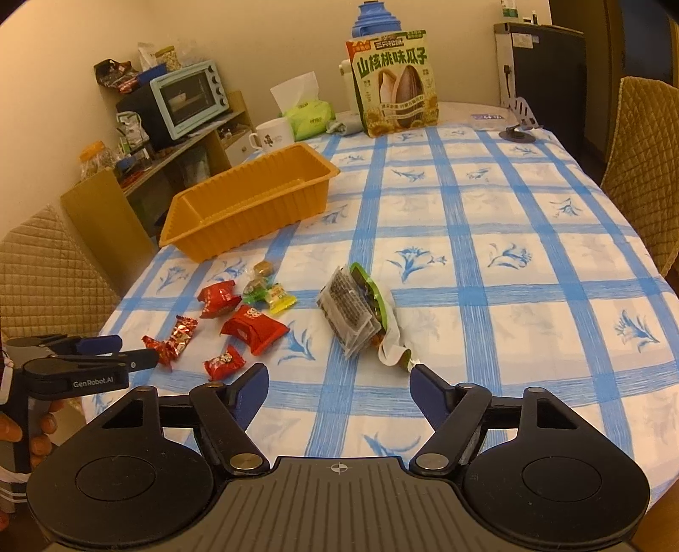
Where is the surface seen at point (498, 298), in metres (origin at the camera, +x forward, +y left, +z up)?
(0.286, -0.158, -0.004)

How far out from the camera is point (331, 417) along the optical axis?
241 mm

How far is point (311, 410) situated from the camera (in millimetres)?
249

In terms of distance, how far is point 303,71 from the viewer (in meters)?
1.201

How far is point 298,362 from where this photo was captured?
0.287 m

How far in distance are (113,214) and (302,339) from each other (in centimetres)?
94.2

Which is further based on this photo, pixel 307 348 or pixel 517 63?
pixel 517 63

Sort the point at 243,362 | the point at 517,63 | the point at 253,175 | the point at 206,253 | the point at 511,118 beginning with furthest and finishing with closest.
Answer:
the point at 517,63
the point at 511,118
the point at 253,175
the point at 206,253
the point at 243,362

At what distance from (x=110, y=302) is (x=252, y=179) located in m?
0.771

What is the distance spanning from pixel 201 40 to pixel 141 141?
641 mm

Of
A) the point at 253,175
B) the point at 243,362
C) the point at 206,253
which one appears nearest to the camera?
the point at 243,362

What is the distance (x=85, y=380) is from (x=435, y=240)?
38.1 cm

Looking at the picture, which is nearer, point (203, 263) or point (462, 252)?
point (462, 252)

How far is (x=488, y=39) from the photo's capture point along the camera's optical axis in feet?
2.929

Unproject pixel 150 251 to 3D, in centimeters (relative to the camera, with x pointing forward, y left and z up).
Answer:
(93.3, 63.5, 14.3)

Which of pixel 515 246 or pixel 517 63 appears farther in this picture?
pixel 517 63

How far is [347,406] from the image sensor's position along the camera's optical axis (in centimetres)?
24.6

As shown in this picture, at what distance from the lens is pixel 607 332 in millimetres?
223

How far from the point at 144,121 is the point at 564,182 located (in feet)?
4.699

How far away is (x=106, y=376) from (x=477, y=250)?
388 millimetres

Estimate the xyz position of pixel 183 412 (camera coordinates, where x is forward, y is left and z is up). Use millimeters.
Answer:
(78, 44, -34)

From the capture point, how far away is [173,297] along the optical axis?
0.405 metres

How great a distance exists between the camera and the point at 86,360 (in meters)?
0.181
